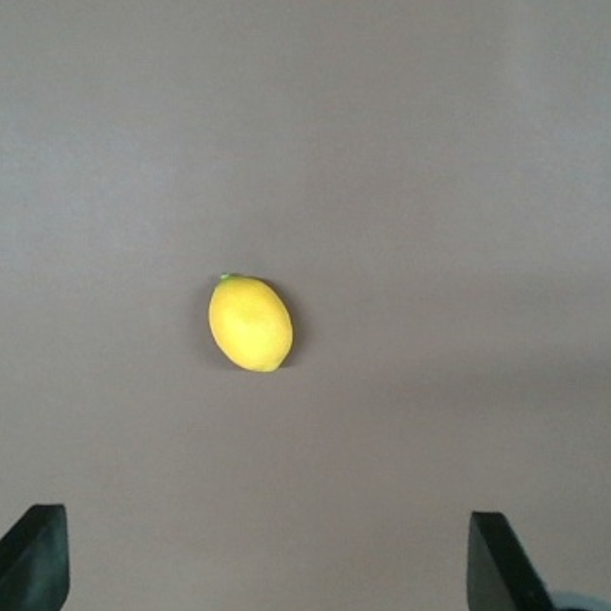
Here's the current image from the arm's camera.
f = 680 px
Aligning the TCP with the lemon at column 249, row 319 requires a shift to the left.
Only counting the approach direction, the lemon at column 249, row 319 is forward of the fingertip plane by 40.5 cm.
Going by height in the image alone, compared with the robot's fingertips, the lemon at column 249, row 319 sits higher.
